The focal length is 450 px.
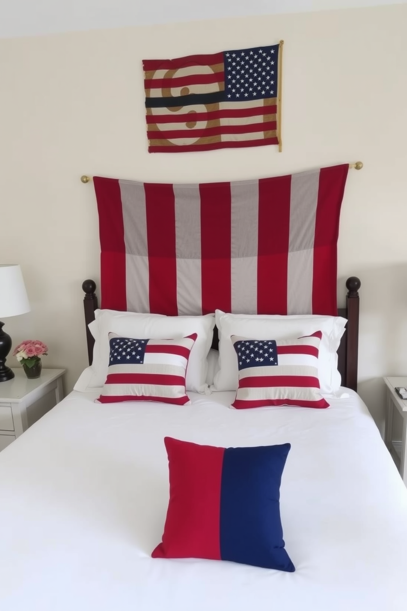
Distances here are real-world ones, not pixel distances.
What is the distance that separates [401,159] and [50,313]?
2.11 metres

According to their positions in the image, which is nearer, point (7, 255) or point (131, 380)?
point (131, 380)

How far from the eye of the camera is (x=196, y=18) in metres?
2.24

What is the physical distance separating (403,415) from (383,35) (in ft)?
5.89

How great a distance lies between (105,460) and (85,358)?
46.8 inches

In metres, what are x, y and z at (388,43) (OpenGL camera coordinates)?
(0.89, 1.26, -2.14)

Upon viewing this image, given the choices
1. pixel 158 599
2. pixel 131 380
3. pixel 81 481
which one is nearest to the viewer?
pixel 158 599

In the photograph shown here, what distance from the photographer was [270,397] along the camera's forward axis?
6.51 feet

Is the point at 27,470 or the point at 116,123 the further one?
the point at 116,123

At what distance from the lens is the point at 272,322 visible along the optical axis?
7.27 feet

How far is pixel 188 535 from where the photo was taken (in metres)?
1.14

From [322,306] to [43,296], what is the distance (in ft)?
5.31

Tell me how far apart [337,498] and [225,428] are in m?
0.57

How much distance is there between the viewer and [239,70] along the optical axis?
2.25 metres

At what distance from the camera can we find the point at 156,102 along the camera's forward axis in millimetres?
2359

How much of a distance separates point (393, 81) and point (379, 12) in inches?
12.5

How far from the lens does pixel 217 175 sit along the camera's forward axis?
2.40 m

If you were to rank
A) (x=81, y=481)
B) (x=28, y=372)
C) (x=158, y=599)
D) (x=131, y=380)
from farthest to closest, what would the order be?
(x=28, y=372) > (x=131, y=380) > (x=81, y=481) > (x=158, y=599)

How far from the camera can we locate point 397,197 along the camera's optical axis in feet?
7.42

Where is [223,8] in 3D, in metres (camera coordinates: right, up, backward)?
(0.10, 1.43, -2.16)

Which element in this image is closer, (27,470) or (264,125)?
(27,470)

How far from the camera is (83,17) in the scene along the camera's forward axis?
7.38 feet

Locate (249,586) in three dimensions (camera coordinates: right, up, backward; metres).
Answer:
(0.11, -0.65, -1.04)
